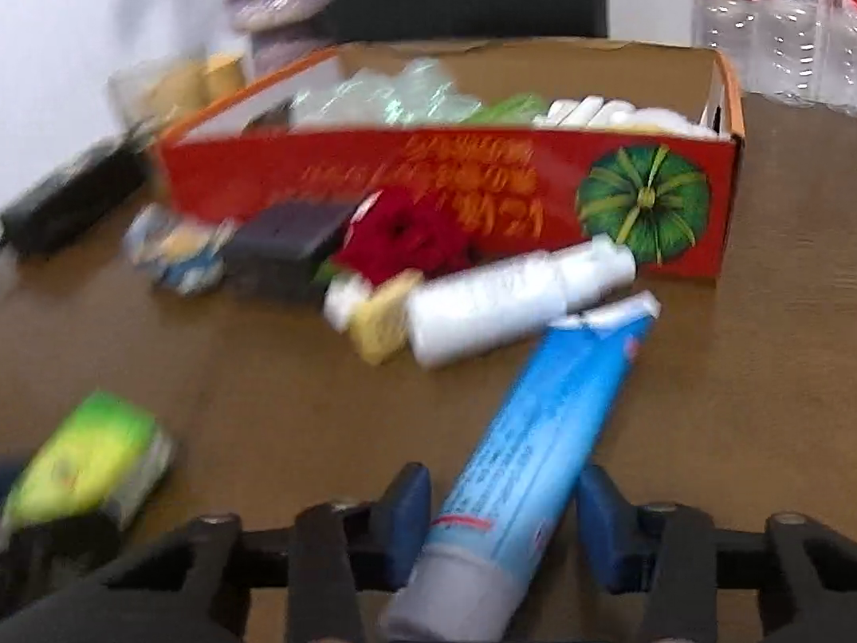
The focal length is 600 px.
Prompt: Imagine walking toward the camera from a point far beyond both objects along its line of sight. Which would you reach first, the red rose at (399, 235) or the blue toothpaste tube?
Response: the red rose

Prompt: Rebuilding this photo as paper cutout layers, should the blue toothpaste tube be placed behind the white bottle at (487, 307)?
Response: no

